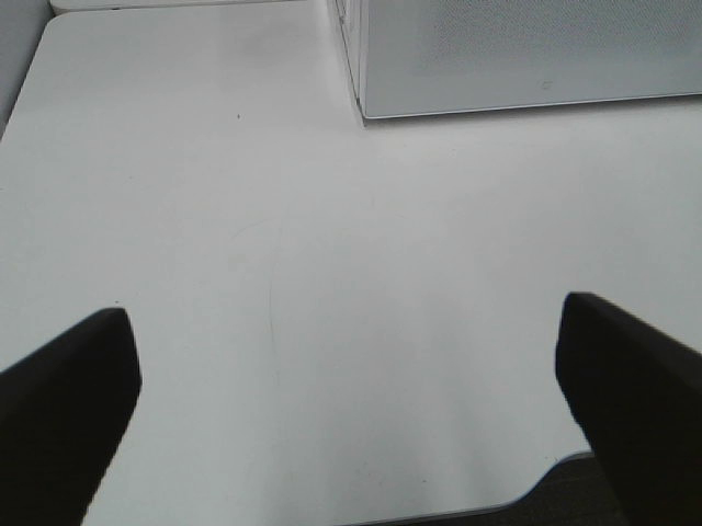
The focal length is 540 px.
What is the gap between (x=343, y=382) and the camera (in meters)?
0.372

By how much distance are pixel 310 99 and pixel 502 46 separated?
20.0cm

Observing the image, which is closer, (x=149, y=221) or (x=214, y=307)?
(x=214, y=307)

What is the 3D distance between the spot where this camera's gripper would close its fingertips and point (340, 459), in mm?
243

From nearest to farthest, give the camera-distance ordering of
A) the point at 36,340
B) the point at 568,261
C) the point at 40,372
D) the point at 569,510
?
the point at 40,372, the point at 569,510, the point at 36,340, the point at 568,261

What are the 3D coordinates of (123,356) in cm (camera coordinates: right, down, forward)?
(-4.8, 2.5, 11.5)

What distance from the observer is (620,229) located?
1.506 ft

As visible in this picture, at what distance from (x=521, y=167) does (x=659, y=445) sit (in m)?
0.446

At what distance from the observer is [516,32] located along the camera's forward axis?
482mm

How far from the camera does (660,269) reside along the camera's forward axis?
0.433m

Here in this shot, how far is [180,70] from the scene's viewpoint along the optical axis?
609mm

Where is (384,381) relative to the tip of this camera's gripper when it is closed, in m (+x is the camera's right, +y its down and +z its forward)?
(0.024, 0.067, 0.251)

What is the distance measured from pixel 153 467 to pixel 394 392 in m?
0.159

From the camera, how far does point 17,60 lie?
0.602m

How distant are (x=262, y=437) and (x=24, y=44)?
54.5 cm

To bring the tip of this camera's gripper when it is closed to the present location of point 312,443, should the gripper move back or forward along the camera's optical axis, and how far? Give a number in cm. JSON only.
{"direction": "forward", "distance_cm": 22.5}

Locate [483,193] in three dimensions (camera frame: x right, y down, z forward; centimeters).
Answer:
(12.0, -4.1, 48.6)

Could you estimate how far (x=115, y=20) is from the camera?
0.679m

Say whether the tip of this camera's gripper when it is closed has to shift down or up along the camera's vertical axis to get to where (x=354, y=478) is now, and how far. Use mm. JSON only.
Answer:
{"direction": "down", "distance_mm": 114}

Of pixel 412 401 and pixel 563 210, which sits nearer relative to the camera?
pixel 412 401

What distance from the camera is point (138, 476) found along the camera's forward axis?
1.094ft

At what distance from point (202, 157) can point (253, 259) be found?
138 mm

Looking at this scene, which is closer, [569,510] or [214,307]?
[569,510]

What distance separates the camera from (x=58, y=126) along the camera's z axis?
21.50 inches

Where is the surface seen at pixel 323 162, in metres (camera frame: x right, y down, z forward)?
(-0.025, -0.073, 0.513)

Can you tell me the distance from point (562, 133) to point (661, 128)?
10.0cm

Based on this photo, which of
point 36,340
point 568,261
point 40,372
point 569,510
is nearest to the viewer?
point 40,372
